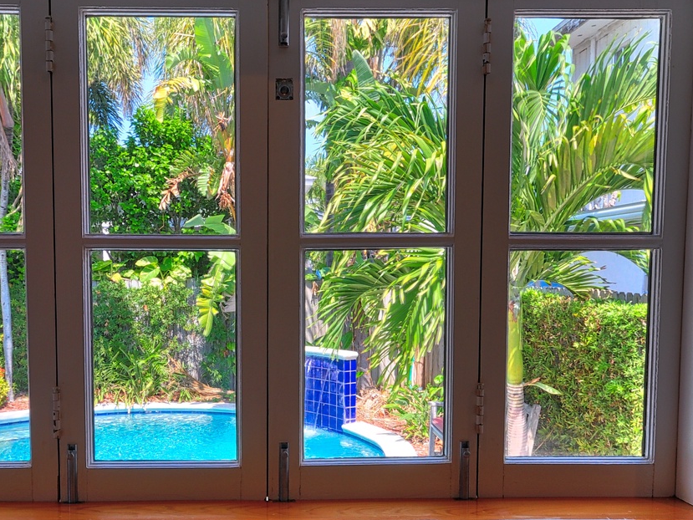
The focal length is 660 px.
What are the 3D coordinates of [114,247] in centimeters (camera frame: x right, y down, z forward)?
(-46, -2, 127)

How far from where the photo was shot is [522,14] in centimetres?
140

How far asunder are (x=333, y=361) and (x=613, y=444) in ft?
1.99

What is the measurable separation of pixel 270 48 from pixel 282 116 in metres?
0.13

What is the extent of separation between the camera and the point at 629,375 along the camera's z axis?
1.41 m

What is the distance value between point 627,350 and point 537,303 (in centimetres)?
21

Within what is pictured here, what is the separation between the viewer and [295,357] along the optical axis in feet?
4.30

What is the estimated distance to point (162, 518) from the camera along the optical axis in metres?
1.16

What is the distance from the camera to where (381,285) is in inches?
53.4

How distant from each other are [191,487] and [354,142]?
0.77 m

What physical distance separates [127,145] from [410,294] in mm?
637

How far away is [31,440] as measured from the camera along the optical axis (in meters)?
1.24

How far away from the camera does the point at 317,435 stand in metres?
1.33

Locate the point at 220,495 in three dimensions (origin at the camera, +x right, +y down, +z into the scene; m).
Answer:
(-0.26, 0.48, 1.28)

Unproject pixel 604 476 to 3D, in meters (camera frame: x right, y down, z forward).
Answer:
(0.53, 0.45, 1.39)

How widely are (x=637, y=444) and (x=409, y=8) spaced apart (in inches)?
39.3

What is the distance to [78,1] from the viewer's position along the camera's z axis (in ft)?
4.21

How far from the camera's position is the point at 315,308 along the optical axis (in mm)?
1331
